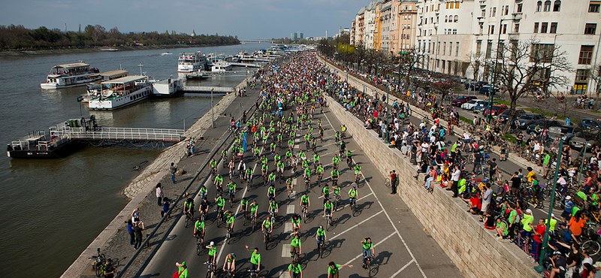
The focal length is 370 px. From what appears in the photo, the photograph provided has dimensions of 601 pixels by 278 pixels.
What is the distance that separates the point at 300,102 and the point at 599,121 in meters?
30.1

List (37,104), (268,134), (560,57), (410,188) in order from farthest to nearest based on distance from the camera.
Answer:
(37,104), (560,57), (268,134), (410,188)

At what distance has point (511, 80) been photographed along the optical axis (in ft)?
89.5

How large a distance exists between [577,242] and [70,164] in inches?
1417

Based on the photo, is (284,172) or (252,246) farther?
(284,172)

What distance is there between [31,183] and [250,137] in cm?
1747

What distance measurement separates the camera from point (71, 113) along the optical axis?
54812 millimetres

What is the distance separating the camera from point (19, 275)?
1734 cm

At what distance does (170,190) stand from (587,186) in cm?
2066

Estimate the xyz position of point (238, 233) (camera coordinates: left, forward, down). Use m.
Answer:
(2.81, 16.94, 4.27)

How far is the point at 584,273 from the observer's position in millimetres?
9633

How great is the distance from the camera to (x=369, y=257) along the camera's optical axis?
46.1 feet

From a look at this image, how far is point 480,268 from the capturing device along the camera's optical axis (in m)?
12.7

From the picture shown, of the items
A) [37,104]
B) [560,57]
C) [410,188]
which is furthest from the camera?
[37,104]

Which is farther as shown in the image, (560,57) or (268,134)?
(560,57)

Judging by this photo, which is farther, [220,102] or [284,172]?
[220,102]

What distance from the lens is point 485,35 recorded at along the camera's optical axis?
5881 cm

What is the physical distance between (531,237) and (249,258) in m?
10.1

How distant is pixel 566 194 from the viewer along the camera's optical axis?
15.2m

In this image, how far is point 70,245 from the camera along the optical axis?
19.6 meters

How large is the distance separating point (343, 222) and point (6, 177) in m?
28.4

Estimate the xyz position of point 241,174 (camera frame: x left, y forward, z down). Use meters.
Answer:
(3.67, 23.30, 2.22)

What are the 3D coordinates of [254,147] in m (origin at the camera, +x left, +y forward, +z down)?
(3.72, 30.11, 0.70)
